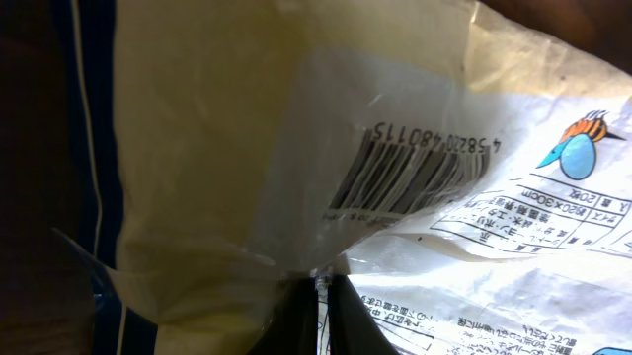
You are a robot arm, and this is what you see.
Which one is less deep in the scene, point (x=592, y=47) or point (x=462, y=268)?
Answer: Between point (x=592, y=47) and point (x=462, y=268), the one that comes first in depth is point (x=462, y=268).
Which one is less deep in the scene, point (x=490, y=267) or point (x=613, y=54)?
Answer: Between point (x=490, y=267) and point (x=613, y=54), the one that comes first in depth is point (x=490, y=267).
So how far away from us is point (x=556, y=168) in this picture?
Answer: Point (x=556, y=168) has a depth from the camera of 12 cm.
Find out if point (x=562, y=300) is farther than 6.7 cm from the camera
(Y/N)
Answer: Y.
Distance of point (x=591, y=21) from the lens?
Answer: The scene depth at point (x=591, y=21) is 14 cm.
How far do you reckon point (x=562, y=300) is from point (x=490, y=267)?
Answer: Measured in 3D, the distance from point (x=562, y=300) to point (x=490, y=267) is 4 cm.
